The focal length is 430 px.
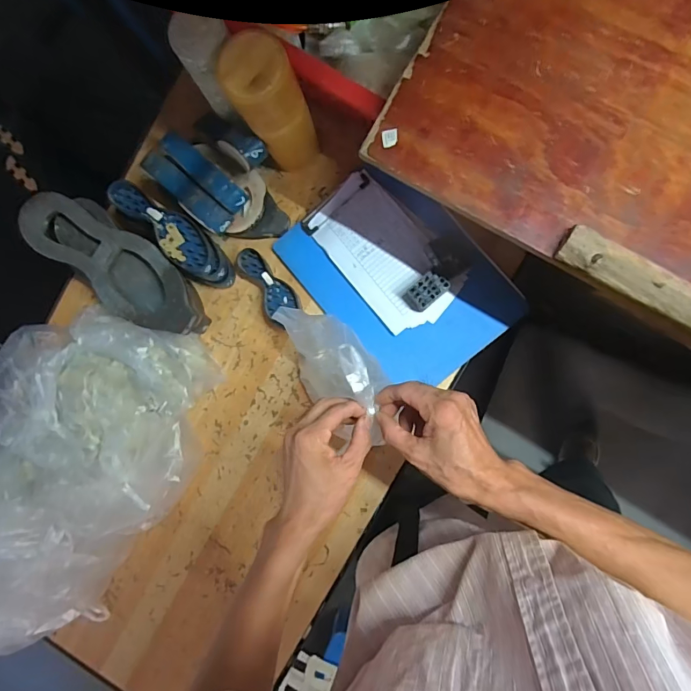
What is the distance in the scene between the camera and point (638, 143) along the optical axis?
15.78 inches

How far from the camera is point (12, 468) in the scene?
1.926ft

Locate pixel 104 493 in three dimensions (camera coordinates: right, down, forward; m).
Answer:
(-0.327, 0.201, 0.575)

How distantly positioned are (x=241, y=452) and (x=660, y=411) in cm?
121.1

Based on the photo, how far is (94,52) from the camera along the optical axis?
4.824 feet

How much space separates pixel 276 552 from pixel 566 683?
24.0 centimetres

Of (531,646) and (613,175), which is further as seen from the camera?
(613,175)

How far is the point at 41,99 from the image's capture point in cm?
138.9

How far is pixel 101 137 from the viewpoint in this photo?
1.57 m

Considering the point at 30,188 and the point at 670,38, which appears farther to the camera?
the point at 30,188

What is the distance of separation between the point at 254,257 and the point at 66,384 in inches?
12.46

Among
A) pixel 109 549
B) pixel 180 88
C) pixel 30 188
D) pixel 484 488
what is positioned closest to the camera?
pixel 484 488

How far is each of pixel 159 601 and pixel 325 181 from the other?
0.71 m

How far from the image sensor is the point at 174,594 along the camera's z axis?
2.179 ft

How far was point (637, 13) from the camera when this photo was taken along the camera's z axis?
39.9cm

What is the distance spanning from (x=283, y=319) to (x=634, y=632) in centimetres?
46.4

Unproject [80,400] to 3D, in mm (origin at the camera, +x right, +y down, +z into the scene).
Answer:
(-372, 78, 598)

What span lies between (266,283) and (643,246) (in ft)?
1.48

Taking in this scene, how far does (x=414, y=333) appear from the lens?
2.032 feet

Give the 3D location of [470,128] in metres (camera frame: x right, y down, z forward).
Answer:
(0.121, -0.209, 0.418)

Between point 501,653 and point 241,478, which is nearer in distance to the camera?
point 501,653

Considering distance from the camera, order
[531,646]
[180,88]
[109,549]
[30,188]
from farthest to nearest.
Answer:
[30,188]
[180,88]
[109,549]
[531,646]

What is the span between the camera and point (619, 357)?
1231mm
